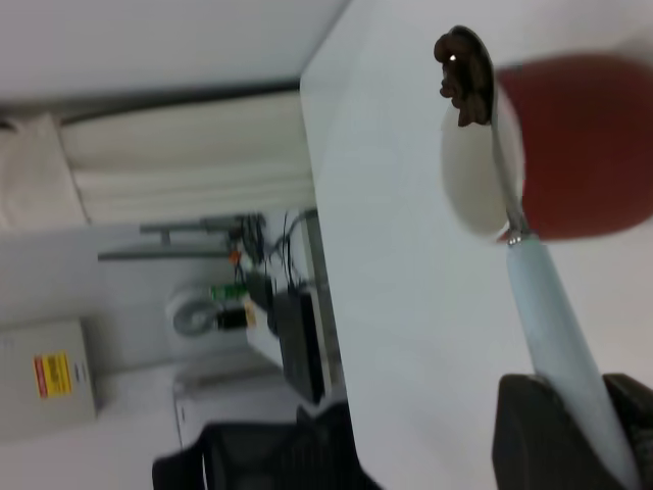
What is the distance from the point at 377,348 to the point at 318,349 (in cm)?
63.8

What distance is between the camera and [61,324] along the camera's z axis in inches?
111.27

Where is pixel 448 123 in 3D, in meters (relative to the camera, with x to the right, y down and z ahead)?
(0.064, -0.065, 0.314)

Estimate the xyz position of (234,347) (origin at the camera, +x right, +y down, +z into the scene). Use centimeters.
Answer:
(-42.5, 47.5, 303.6)

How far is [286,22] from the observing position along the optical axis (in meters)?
0.710

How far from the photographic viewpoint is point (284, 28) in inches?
28.57

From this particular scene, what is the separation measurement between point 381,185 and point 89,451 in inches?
107.56

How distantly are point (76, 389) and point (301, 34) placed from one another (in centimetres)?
255.0

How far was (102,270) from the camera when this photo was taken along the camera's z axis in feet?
9.355

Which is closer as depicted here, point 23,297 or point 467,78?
point 467,78

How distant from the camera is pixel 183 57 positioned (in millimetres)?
782

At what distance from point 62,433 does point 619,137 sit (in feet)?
10.057

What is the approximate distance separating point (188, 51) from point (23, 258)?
232.7 centimetres

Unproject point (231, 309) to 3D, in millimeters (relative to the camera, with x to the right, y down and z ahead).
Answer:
(-365, 240, 2517)

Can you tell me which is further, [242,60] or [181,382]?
[181,382]

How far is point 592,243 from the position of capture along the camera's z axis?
0.352m

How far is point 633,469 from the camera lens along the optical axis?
10.9cm

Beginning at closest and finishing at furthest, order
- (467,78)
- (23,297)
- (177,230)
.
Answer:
1. (467,78)
2. (177,230)
3. (23,297)

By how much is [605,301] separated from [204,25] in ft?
1.733

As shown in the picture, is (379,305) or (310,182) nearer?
(379,305)

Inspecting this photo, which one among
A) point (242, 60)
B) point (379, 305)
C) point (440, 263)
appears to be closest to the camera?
point (440, 263)

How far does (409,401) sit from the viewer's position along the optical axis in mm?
670

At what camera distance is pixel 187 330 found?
2865 millimetres
